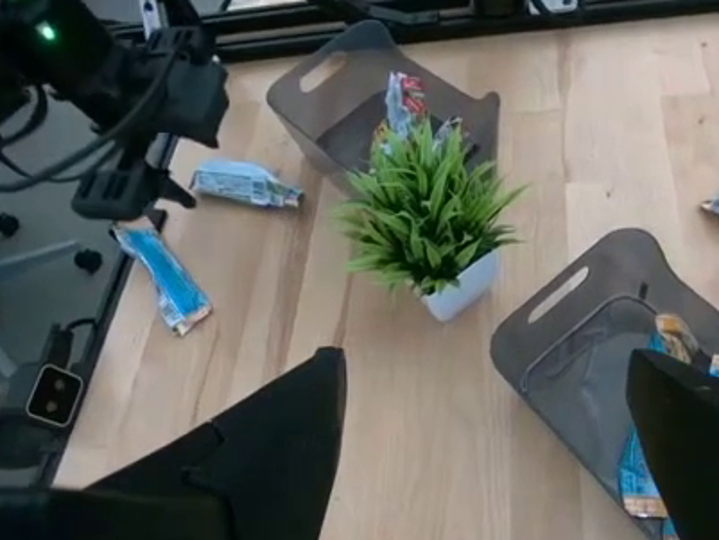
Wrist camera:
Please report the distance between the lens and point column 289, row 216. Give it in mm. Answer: 578 mm from the camera.
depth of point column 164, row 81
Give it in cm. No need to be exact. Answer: 44 cm.
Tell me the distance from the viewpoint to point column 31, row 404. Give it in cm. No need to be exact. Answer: 49 cm from the camera.
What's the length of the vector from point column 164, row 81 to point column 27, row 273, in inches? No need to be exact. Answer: approx 65 in
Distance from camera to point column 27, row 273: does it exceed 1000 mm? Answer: yes
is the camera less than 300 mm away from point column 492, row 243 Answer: no
